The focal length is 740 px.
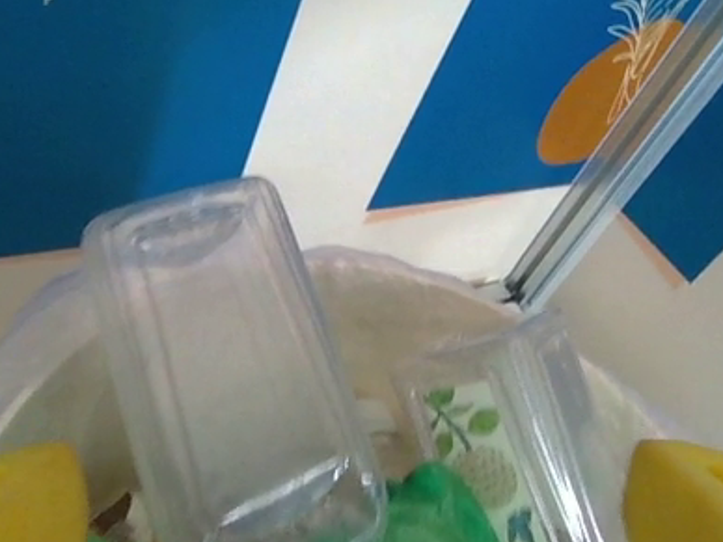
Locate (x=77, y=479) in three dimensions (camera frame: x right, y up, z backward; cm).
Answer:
(-3.6, -2.6, -9.4)

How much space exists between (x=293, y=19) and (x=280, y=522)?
299mm

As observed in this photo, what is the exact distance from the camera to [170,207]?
20.7 cm

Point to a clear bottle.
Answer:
[231, 358]

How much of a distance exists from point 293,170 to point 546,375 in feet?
0.940

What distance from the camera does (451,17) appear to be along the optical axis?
0.462m

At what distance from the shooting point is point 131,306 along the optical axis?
19.9 cm

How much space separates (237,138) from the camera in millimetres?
455

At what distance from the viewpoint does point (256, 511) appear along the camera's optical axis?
0.181 m

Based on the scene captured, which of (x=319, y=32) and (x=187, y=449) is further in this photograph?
(x=319, y=32)

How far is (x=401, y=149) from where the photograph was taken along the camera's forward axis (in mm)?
548

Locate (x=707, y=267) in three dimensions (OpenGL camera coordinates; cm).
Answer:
(31.2, 0.4, -67.1)

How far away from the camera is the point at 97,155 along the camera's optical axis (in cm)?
41.0

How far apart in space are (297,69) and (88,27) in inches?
5.13

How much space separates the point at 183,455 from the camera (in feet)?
0.605

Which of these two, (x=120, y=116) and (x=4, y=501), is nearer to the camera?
(x=4, y=501)

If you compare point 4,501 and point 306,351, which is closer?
point 4,501

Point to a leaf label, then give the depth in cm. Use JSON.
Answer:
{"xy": [528, 460], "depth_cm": 25.2}

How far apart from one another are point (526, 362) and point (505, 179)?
0.425 metres
